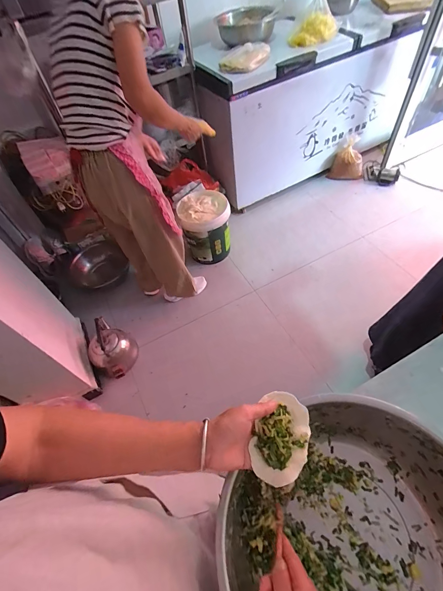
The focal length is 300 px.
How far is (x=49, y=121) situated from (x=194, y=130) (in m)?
1.033

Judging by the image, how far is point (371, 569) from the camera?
0.475m

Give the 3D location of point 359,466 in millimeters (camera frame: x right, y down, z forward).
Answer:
(258, 321, 558)

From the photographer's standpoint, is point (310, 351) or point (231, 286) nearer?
point (310, 351)

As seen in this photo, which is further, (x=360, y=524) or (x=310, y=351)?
(x=310, y=351)

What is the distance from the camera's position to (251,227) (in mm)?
2003

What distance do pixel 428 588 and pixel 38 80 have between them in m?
2.011

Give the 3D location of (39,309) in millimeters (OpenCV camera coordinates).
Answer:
(-782, 60, 1281)

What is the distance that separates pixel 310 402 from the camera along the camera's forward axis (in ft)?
1.659

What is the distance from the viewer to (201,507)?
539 mm

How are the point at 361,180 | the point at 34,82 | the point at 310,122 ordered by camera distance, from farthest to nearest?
1. the point at 361,180
2. the point at 310,122
3. the point at 34,82

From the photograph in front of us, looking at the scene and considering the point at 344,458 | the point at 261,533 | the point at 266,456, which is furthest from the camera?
the point at 344,458

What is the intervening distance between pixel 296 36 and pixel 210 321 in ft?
4.850

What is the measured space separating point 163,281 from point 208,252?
1.174 feet

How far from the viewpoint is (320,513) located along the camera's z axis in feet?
1.718

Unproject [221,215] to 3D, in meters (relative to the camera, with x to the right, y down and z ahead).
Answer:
(0.001, -0.433, 1.607)

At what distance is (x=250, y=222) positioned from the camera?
79.59 inches

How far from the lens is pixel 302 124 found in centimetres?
173.0

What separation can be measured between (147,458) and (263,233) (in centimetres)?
176.2

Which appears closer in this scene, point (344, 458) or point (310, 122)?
point (344, 458)

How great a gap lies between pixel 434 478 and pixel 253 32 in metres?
1.813

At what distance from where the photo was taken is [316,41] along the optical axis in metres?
1.461

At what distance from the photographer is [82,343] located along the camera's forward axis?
1.462 metres
